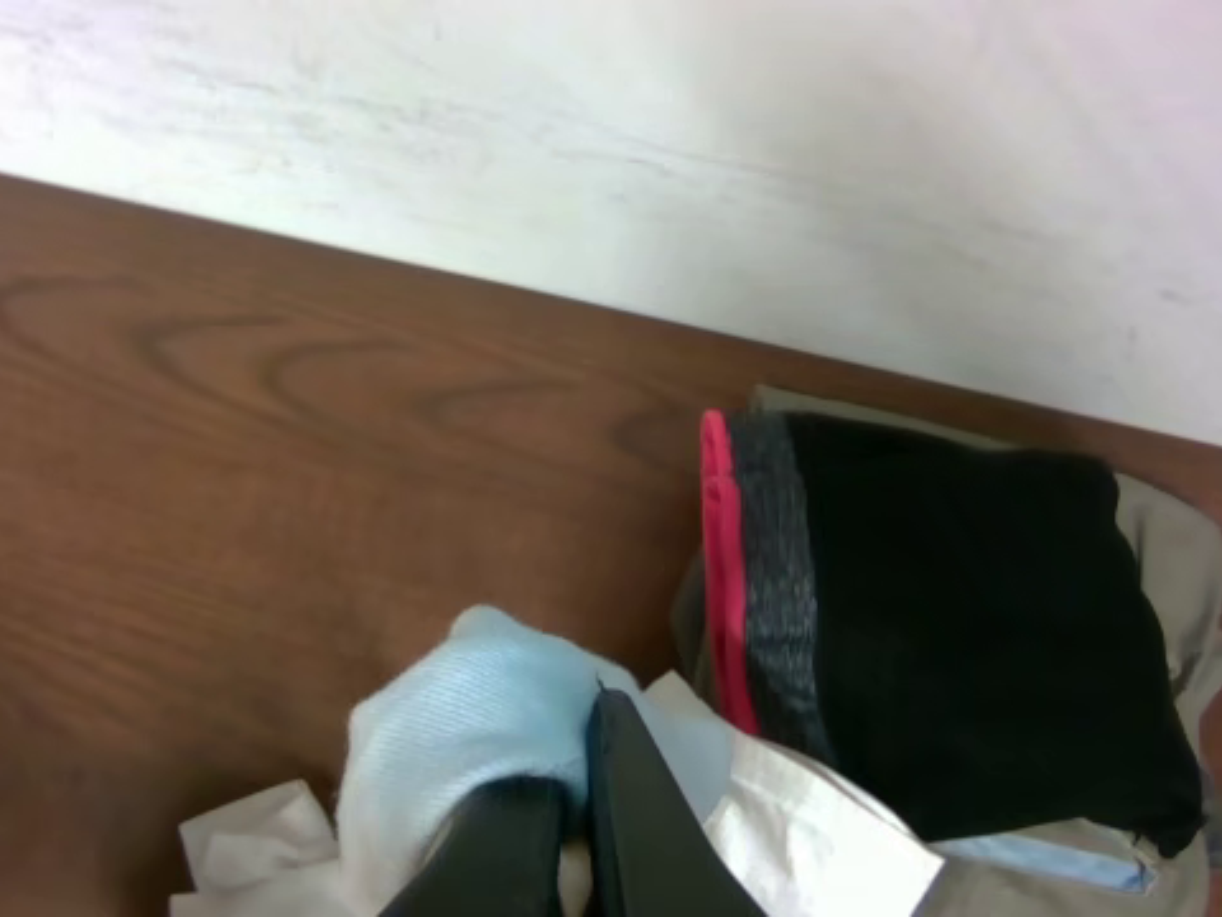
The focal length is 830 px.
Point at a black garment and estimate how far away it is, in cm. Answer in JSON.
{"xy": [994, 683], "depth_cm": 41.8}
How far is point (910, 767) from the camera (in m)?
0.405
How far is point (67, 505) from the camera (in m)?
0.513
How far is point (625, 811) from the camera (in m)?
0.066
